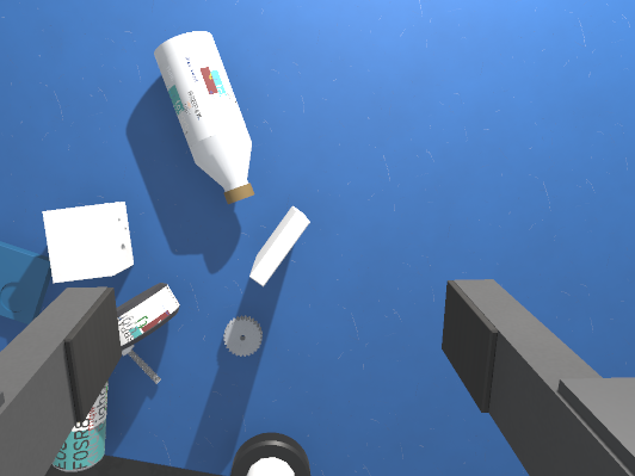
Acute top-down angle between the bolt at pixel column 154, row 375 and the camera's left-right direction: 47°
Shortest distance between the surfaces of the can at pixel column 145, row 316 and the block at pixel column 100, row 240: 31 mm
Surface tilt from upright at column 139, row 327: 71°
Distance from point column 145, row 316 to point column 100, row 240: 87 mm
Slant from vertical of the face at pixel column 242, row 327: 88°
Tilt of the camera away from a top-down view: 8°
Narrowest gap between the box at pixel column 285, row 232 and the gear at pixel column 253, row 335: 64 mm
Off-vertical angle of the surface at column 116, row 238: 0°
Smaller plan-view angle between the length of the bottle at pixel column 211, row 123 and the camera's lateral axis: 70°
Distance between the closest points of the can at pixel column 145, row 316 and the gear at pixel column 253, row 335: 56 mm
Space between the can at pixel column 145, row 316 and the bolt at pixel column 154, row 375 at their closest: 12 mm
